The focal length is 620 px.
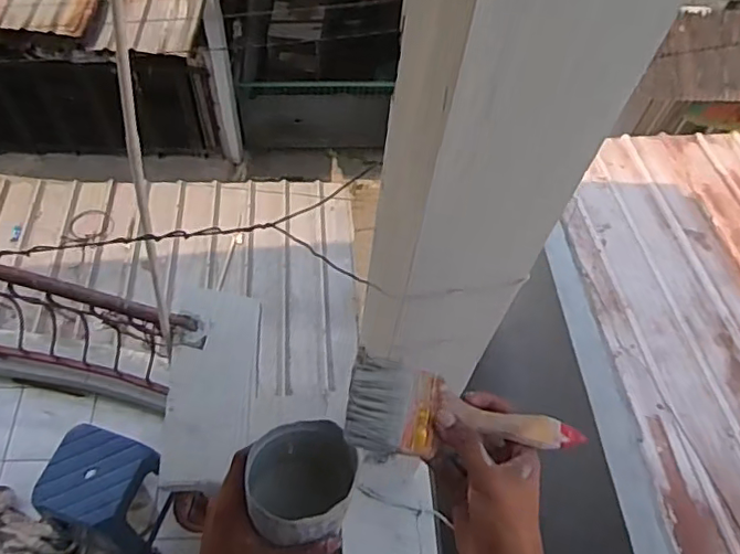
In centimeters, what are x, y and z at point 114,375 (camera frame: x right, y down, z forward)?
(-104.0, 40.2, 252.1)

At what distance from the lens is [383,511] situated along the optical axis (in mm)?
1462

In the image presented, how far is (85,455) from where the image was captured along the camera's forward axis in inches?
79.08

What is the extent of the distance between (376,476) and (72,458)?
1131 millimetres

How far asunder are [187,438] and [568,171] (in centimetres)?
139.6

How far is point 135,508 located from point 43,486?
1.255 feet

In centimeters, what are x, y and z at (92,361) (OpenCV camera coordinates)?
(-112.4, 34.2, 250.8)

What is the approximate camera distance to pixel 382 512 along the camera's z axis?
146.2 centimetres

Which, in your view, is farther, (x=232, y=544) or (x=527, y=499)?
(x=232, y=544)

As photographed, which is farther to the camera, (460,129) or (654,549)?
(654,549)

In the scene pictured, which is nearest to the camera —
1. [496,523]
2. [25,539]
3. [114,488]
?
[496,523]

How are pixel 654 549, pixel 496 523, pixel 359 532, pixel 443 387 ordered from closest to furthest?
pixel 496 523 → pixel 443 387 → pixel 359 532 → pixel 654 549

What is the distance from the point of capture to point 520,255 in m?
0.635

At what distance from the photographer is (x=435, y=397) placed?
49.0cm

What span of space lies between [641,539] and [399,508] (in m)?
1.501

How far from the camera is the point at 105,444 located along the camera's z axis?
2035 millimetres

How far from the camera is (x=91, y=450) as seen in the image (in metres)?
2.026

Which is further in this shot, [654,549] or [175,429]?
[654,549]

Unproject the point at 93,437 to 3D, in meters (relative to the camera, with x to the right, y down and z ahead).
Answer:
(-0.906, 0.526, 2.029)

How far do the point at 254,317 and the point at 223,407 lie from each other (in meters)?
0.262

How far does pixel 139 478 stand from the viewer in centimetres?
196.6

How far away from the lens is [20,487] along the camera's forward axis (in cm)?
230.4

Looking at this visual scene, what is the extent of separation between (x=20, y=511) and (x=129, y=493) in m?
0.616
